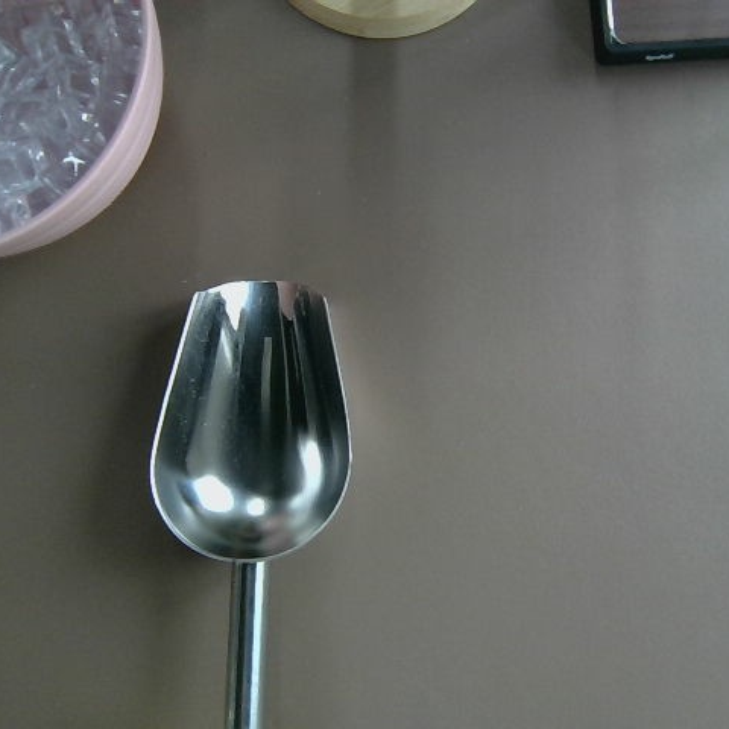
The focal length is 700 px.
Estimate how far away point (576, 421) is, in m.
0.397
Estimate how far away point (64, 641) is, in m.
0.378
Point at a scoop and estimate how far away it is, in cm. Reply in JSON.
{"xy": [254, 441], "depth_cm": 36.7}
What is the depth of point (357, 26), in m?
0.399
